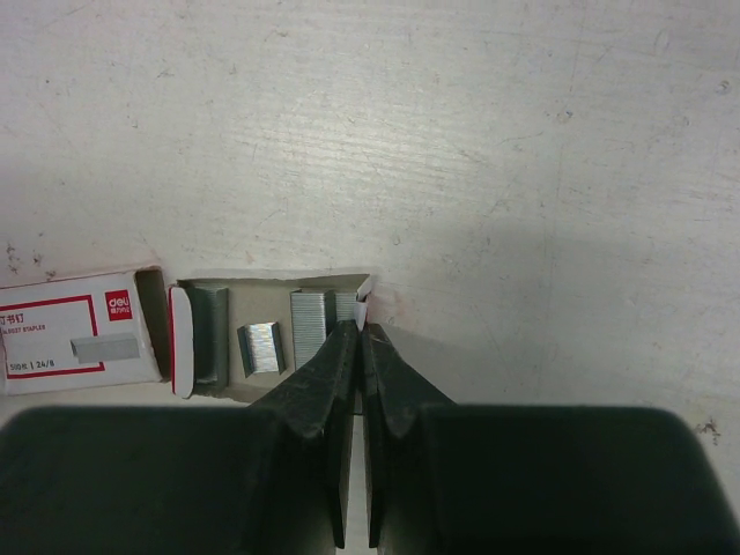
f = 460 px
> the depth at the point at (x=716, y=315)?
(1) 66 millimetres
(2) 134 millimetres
(2)
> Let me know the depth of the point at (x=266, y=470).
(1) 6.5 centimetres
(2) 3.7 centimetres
(2)
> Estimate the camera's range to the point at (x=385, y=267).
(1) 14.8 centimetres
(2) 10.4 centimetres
(1)
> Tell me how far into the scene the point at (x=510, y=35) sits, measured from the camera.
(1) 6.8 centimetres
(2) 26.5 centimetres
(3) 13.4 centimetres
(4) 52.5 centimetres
(3)
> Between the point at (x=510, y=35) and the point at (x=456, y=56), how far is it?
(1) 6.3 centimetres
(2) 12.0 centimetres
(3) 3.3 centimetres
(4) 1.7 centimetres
(4)
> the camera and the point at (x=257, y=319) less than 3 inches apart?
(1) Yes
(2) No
(2)
